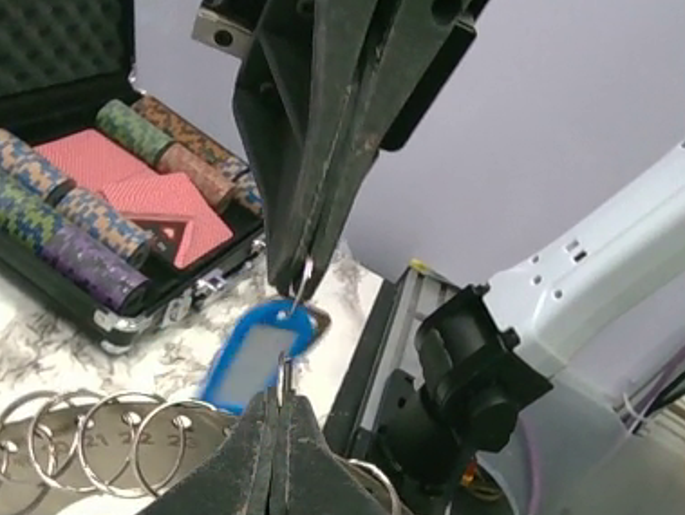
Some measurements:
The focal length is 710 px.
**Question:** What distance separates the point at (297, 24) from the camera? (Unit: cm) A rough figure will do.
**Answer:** About 21 centimeters

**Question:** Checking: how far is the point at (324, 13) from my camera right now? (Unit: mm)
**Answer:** About 177 millimeters

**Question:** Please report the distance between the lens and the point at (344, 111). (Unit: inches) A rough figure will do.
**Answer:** About 7 inches

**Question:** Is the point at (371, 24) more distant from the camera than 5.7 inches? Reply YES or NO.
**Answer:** YES

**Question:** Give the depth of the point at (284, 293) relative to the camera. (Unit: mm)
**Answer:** About 183 millimeters

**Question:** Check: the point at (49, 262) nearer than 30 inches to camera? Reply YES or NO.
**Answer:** YES

